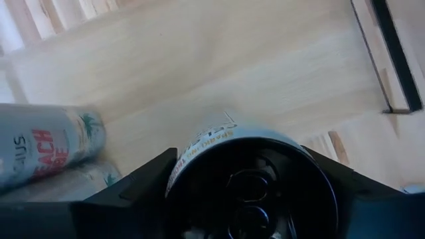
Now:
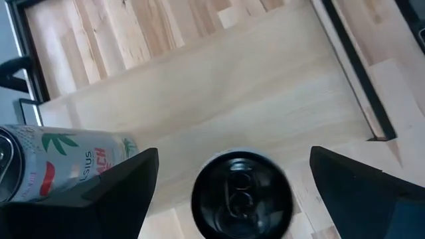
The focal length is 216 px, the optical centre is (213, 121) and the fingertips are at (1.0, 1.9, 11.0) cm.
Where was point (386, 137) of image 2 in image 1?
[409, 108]
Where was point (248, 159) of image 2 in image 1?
[263, 150]
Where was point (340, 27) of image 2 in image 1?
out of view
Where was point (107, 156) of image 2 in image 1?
[55, 139]
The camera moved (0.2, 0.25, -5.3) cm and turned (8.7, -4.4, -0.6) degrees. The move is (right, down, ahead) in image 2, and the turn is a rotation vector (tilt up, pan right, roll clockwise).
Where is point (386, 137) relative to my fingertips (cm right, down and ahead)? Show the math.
In image 1: (409, 108)
Lens distortion: small
With the camera's turn undone = (409, 108) rotated by (-8.7, 4.4, 0.6) degrees = (442, 143)
Shift in x = 442 - 386 = 56 px
Pixels from centre = 442 - 213 = 229 px
Depth = (focal length * move right - pixels from centre * move ahead) / shift = (216 * 0.2 - 229 * (-5.3)) / 56 = (43.2 - (-1213.7)) / 56 = 1256.9 / 56 = 22.4 cm
Right of the camera ~ 18.2 cm
Down from the camera ~ 1.7 cm
Offset = (right, down, depth) - fingertips = (18.2, 1.7, 22.4) - (1.0, 1.9, 11.0) = (17.2, -0.2, 11.4) cm
If I closed now, would that point be between the fingertips? no
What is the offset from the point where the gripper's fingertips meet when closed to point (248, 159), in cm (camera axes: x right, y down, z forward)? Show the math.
In image 1: (263, 150)
Lens distortion: small
With the camera's turn undone = (263, 150) rotated by (-8.7, 4.4, 0.6) degrees = (282, 186)
Shift in x = 282 - 248 = 34 px
Pixels from centre = 282 - 213 = 69 px
Depth = (focal length * move right - pixels from centre * move ahead) / shift = (216 * 0.2 - 69 * (-5.3)) / 34 = (43.2 - (-365.7)) / 34 = 408.9 / 34 = 12.0 cm
Right of the camera = (x - centre x) * depth / focal length = (248 - 213) * 12.0 / 216 = 1.9 cm
Down from the camera = (y - centre y) * depth / focal length = (159 - 121) * 12.0 / 216 = 2.1 cm
Offset = (right, down, depth) - fingertips = (1.9, 2.1, 12.0) - (1.0, 1.9, 11.0) = (0.9, 0.2, 1.0) cm
If I closed now, would that point be between the fingertips? maybe
